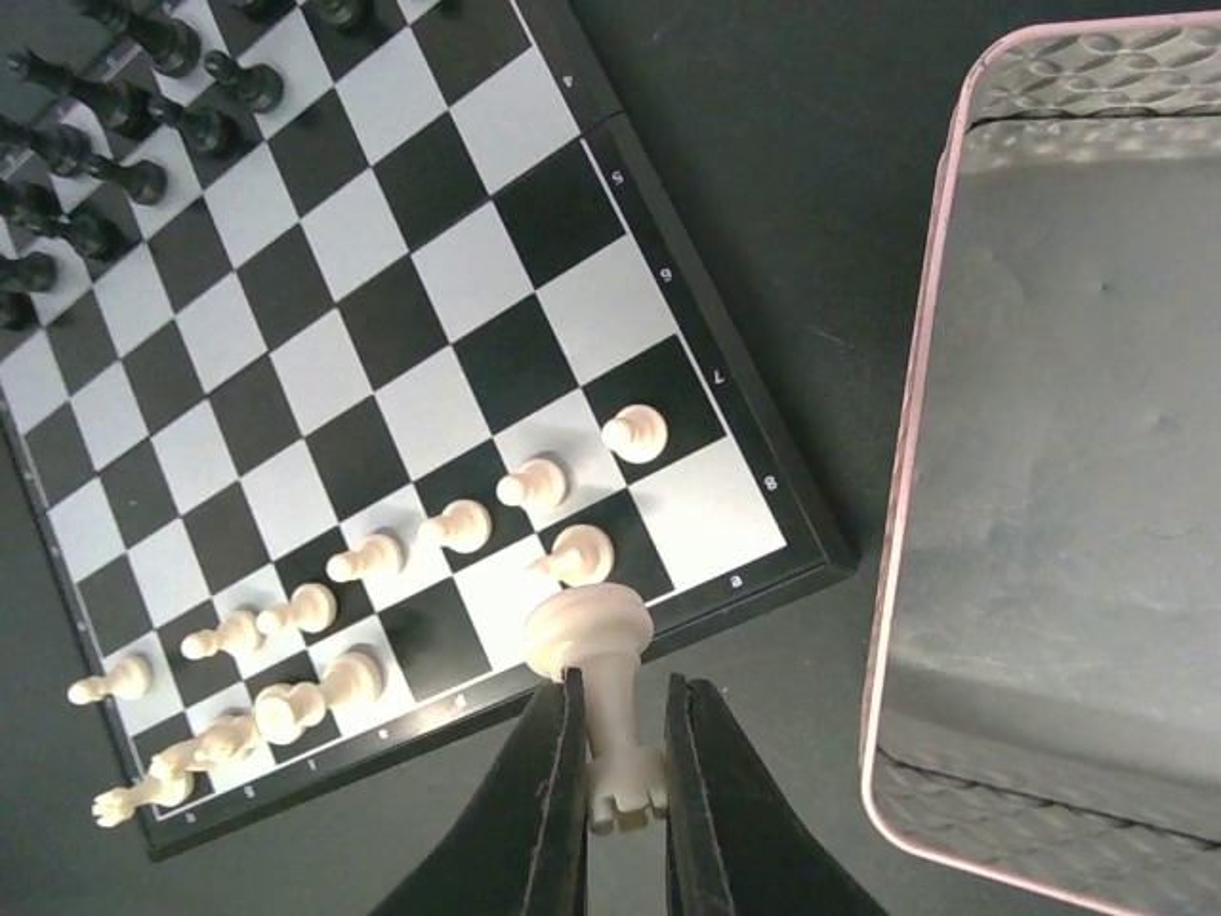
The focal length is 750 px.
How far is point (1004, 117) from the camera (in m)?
0.178
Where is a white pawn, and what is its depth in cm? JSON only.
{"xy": [638, 434], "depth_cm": 19.6}
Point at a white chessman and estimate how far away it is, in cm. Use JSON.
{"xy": [596, 628], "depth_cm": 9.5}
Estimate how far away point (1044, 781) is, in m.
0.188
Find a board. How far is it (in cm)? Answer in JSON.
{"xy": [434, 268], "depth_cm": 22.9}
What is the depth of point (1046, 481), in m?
0.186
